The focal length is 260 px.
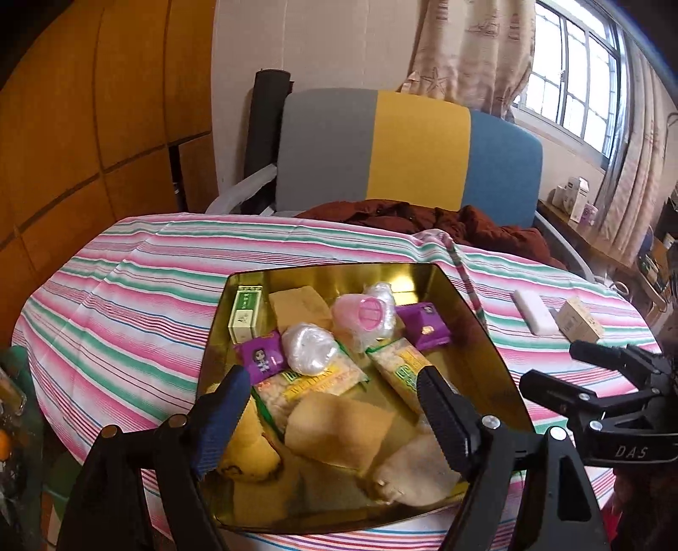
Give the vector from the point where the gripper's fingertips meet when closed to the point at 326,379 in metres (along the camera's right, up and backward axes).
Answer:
(-0.005, -0.041, -0.099)

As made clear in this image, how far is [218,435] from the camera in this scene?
7.5cm

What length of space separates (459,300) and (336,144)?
0.85m

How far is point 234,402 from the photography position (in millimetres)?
93

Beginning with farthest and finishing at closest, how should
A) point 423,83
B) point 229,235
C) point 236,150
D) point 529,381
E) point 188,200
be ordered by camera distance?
point 236,150, point 188,200, point 423,83, point 229,235, point 529,381

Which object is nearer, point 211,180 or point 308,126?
point 308,126

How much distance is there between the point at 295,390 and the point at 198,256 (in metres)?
0.34

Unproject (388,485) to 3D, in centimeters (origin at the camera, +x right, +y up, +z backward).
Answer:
(3.8, -13.0, -14.2)

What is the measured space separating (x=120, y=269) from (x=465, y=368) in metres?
0.60

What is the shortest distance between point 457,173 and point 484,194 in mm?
143

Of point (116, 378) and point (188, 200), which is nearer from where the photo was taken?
point (116, 378)

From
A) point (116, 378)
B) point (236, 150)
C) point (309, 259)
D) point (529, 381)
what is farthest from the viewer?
point (236, 150)

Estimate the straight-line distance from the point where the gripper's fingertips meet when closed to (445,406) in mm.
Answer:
63

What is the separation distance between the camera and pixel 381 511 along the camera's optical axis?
0.16m

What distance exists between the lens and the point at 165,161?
854mm

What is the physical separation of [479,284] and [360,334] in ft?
0.88

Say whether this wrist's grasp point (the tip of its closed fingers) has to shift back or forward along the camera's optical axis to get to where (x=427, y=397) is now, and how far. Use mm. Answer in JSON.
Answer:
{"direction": "back", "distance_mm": 31}

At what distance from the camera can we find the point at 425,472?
14.1 centimetres

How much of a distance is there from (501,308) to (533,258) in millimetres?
282

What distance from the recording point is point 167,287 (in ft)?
1.18

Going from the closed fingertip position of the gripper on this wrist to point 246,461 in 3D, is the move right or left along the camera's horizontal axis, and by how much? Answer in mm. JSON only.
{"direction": "left", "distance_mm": 60}

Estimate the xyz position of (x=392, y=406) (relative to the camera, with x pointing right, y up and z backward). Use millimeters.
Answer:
(58, -108, -235)

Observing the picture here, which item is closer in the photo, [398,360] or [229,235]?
[398,360]

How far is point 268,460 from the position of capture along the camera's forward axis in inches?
6.39

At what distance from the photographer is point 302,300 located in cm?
29.9

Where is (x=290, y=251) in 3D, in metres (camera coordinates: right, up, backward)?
(-0.073, 0.076, -0.438)

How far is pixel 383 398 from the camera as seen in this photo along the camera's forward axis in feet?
0.80
